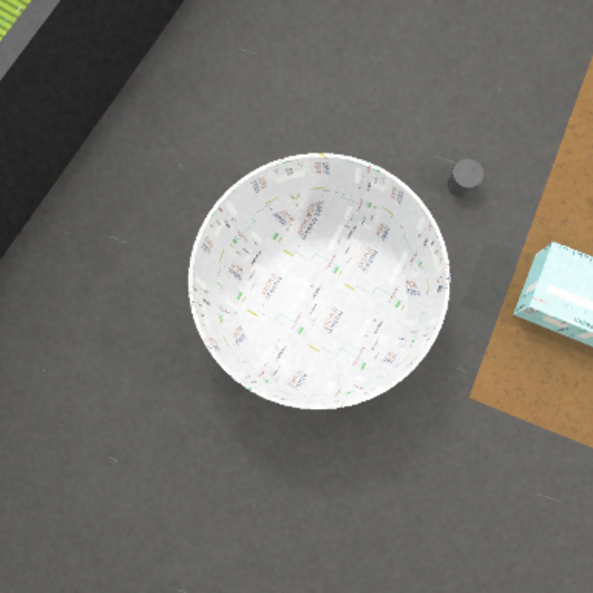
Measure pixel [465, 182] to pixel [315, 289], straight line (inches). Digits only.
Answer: 6.7
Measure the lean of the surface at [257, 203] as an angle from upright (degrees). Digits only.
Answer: 10
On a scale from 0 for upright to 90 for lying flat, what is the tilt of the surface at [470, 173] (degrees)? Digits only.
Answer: 90
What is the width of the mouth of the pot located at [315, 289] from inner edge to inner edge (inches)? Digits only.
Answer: 7.7
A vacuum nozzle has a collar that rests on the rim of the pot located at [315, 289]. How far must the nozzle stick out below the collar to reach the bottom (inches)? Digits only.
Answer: 3.7
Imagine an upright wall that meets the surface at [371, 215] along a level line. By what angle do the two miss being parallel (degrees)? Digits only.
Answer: 20
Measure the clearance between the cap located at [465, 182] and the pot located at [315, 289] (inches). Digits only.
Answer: 2.7
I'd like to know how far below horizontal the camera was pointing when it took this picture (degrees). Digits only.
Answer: 79
